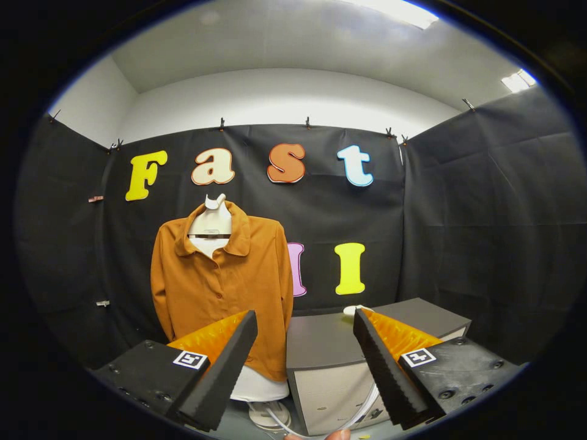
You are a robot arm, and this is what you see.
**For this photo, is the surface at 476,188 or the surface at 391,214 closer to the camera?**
surface at 476,188

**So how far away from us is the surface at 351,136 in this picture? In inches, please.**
43.8

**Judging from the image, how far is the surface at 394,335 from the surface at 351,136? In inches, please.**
49.8

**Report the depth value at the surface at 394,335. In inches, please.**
3.5

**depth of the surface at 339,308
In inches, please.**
39.0

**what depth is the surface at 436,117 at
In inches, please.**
51.0

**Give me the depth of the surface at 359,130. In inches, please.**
44.6

